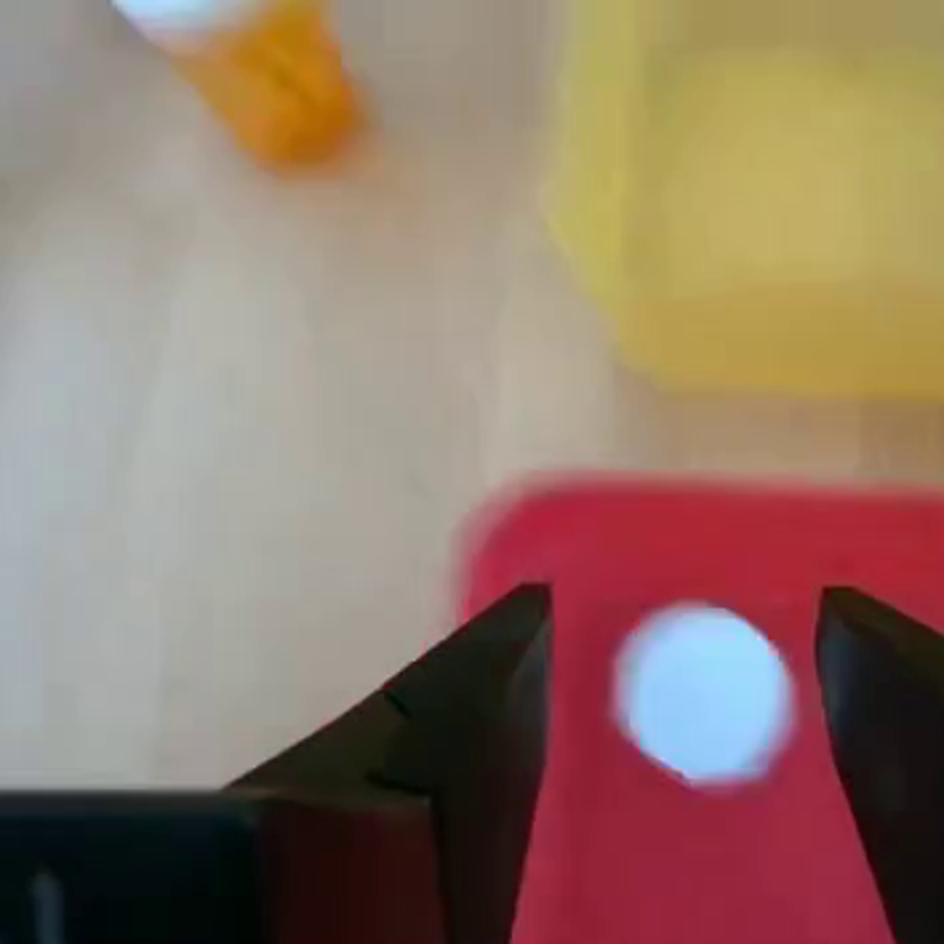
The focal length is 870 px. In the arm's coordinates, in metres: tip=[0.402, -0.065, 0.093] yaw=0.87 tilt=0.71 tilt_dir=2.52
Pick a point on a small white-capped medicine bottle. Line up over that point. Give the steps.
Small white-capped medicine bottle: pixel (708, 692)
Going straight down, the gripper lands at: (682, 678)
Error right in the image ≈ 0.005 m
Error up in the image ≈ -0.003 m
Image right, in the arm's axes = (cos(yaw), sin(yaw)) = (cos(0.87), sin(0.87)) = (0.645, 0.764)
Image up, in the arm's axes = (-sin(yaw), cos(yaw)) = (-0.764, 0.645)
Move = error right * image right + error up * image up = 0.005 * (0.645, 0.764) + (-0.003) * (-0.764, 0.645) = (0.006, 0.002) m
New position = tip + move = (0.402, -0.065) + (0.006, 0.002) = (0.408, -0.063) m
Distance to move = sqrt(0.006^2 + 0.002^2) = 0.006 m
Lined up before the move (within 0.02 m)? 0.006 < 0.02, so yes
